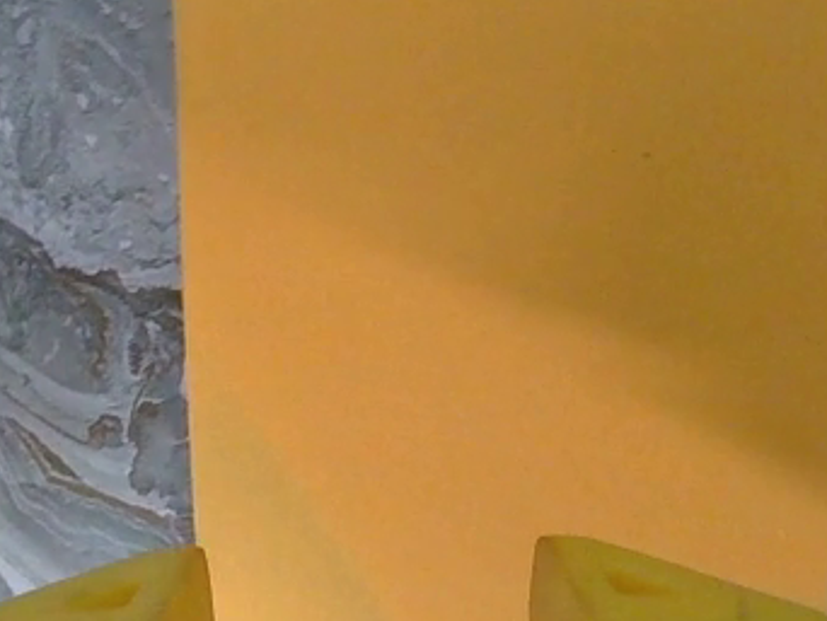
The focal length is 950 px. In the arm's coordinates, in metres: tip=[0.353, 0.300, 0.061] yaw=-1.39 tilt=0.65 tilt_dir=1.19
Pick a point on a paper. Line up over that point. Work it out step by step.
Paper: pixel (540, 134)
Going straight down, the gripper lands at: (538, 459)
Gap right in the image ≈ 0.001 m
Gap up in the image ≈ 0.044 m
Image right, in the arm's axes = (cos(yaw), sin(yaw)) = (cos(-1.39), sin(-1.39)) = (0.180, -0.984)
Image up, in the arm's axes = (-sin(yaw), cos(yaw)) = (0.984, 0.180)
Move = gap right * image right + gap up * image up = 0.001 * (0.180, -0.984) + 0.044 * (0.984, 0.180) = (0.043, 0.007) m
New position = tip + move = (0.353, 0.300) + (0.043, 0.007) = (0.396, 0.307) m
Distance to move = sqrt(0.043^2 + 0.007^2) = 0.044 m
Lined up to begin with (within 0.02 m)? 0.044 >= 0.02, so no
